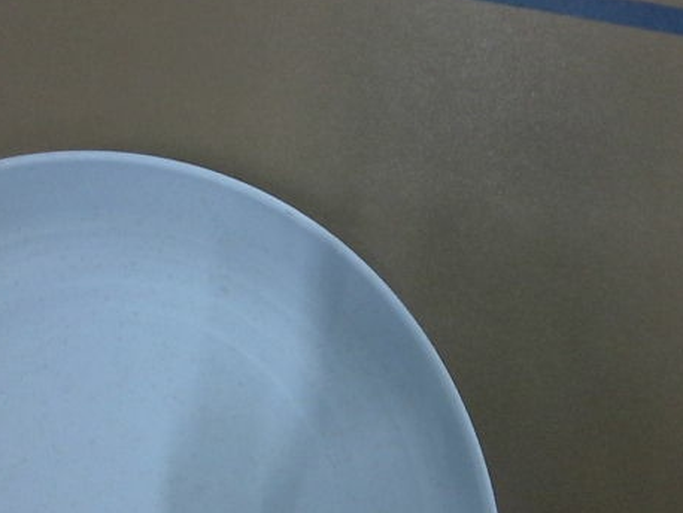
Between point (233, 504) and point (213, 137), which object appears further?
point (213, 137)

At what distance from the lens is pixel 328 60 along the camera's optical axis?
233mm

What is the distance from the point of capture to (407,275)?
212mm

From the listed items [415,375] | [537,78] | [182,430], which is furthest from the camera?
[537,78]

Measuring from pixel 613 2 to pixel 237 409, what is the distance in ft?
0.590

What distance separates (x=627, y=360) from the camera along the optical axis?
0.201 m

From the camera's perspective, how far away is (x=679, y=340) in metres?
0.202

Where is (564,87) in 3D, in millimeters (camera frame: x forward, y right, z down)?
(225, 72, -55)

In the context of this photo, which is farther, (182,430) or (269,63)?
(269,63)

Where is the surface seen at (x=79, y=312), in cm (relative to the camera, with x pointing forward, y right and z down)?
(20.8, -7.9, 1.7)

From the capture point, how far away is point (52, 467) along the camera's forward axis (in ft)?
0.651

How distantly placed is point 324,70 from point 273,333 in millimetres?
91

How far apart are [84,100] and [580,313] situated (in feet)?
0.572

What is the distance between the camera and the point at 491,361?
0.203 m

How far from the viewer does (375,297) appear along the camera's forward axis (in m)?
0.182

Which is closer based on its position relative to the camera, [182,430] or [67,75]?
[182,430]

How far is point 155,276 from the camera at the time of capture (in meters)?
0.206

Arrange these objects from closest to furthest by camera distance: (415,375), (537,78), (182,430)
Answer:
(415,375), (182,430), (537,78)

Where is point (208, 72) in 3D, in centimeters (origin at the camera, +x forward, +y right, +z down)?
(23.4, -4.5, -6.1)

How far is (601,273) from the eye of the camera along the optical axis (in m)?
0.209

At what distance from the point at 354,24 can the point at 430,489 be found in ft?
0.497

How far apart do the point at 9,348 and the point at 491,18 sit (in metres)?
0.186
